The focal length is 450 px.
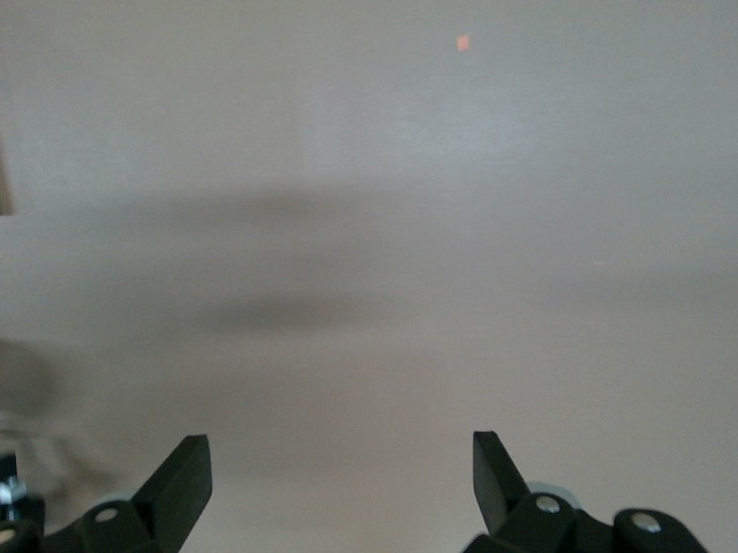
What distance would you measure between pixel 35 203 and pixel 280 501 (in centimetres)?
37.7

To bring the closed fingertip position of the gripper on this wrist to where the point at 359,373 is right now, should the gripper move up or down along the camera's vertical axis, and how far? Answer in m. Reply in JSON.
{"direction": "down", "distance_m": 0.034}

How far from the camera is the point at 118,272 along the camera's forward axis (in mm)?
412

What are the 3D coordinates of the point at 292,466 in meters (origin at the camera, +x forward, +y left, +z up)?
(0.464, 0.083, -0.196)

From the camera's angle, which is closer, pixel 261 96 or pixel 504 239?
pixel 261 96

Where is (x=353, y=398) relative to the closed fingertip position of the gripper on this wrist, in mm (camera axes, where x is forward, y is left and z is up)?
(280, 7, -59)

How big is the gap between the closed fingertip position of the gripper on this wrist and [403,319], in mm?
263

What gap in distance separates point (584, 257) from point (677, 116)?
0.456ft

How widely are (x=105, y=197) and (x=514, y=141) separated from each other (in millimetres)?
364

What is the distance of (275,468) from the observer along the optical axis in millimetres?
465

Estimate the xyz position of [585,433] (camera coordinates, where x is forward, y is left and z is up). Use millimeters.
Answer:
(454, -218, -159)

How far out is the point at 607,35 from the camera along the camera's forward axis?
36.0cm

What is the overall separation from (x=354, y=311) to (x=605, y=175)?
0.255m

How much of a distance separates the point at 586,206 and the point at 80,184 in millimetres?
450

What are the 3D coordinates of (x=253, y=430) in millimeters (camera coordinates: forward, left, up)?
(454, 121, -155)

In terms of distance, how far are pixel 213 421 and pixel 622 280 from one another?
420 millimetres

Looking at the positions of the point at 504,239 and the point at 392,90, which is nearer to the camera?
the point at 392,90

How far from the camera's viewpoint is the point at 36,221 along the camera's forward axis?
40.1 centimetres

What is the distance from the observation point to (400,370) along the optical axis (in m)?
0.436

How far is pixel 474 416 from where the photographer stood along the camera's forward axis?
0.449m

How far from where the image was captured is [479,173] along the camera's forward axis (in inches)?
15.30

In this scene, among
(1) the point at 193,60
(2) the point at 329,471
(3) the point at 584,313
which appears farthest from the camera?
(2) the point at 329,471

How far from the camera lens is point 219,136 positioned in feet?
1.252

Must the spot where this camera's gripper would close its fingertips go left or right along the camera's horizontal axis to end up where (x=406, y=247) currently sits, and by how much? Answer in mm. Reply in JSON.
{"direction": "right", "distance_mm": 42}

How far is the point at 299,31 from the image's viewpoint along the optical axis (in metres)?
0.361

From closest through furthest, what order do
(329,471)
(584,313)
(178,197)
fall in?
(178,197)
(584,313)
(329,471)

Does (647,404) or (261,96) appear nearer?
(261,96)
